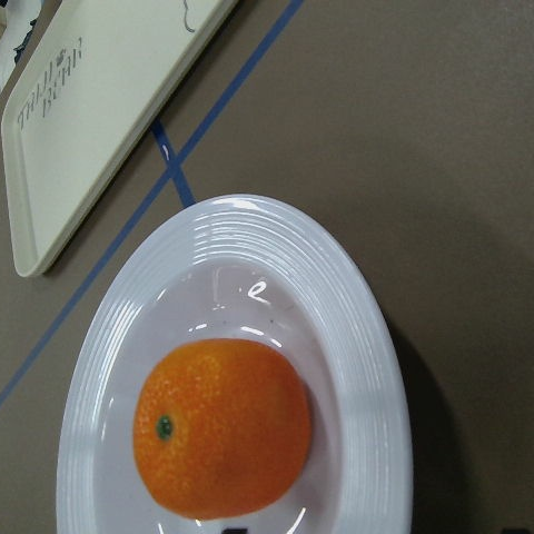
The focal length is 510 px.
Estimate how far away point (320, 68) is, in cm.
26.4
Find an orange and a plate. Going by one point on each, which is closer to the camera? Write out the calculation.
Orange: at (221, 417), depth ≈ 16.6 cm
Plate: at (241, 266), depth ≈ 21.4 cm
Depths: 16.6 < 21.4
Closer to the camera: orange
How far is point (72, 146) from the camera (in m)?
0.435
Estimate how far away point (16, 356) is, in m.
0.420
